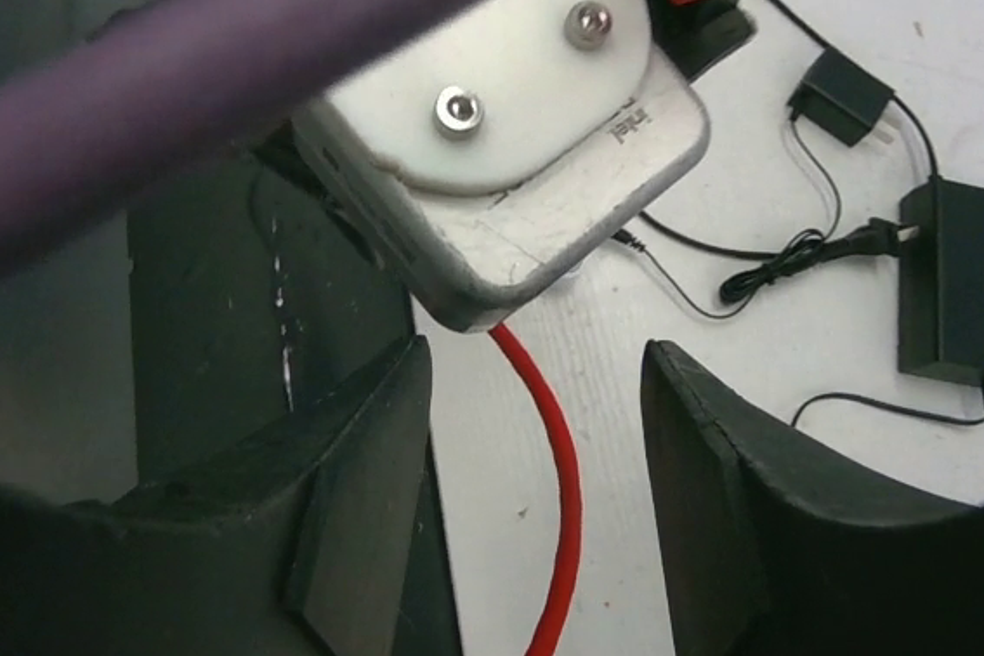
[request] If the black adapter brick at (967, 325) is the target, is a leftward correction in the camera view the wrong move?
[reply] Yes.
[request] To reach the black adapter brick at (967, 325) from the image centre, should the gripper move towards or away from the image's left edge?
[reply] Away from.
